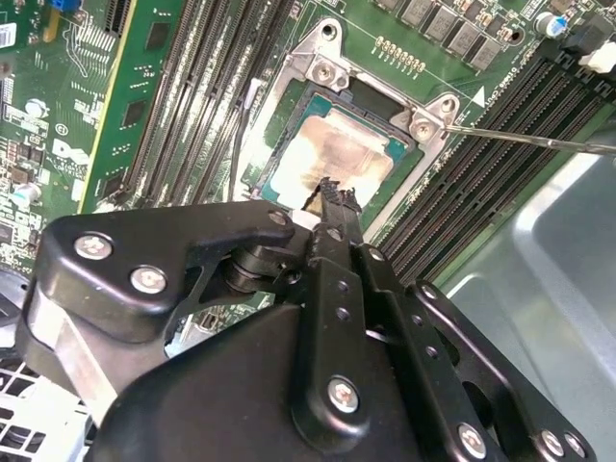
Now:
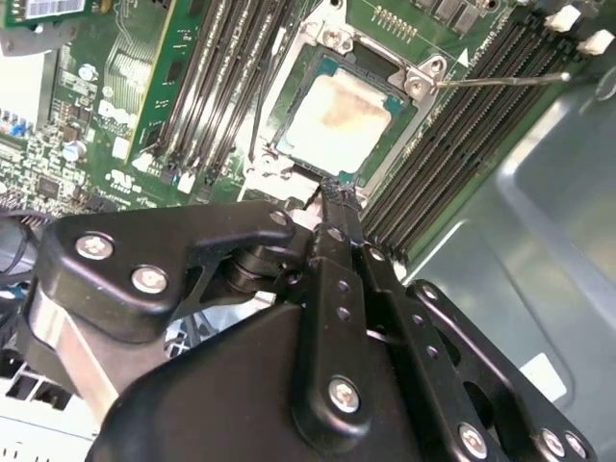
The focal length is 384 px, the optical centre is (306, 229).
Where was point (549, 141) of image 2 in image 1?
[575, 190]
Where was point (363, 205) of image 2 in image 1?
hidden
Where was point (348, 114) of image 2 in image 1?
[343, 159]
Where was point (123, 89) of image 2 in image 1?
[80, 127]
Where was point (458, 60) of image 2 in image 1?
[473, 99]
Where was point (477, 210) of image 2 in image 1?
[490, 264]
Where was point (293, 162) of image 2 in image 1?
hidden
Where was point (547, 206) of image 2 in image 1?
[576, 275]
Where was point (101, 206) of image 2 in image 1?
hidden
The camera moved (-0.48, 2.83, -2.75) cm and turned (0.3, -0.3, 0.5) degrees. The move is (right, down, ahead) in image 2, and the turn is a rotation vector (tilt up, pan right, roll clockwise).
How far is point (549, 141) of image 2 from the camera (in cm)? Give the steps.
Match in image 1: (575, 190)
Lens distortion: small
Without the rotation = (575, 190) rotated by (-0.3, 0.3, -0.5) degrees = (578, 190)
Disparity in y = 190 - 141 = 49 px
Pixels from centre = 190 - 229 = -39 px
Depth = (focal length · move down - pixels from centre · move ahead) / disparity = (384 · 2.83 - (-39) · (-2.75)) / 49 = (1086.72 - 107.25) / 49 = 979.47 / 49 = 20.0 cm
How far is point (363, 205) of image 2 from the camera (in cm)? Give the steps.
Match in image 1: hidden, so can't triangulate
Depth by eye ≈ 22.2 cm
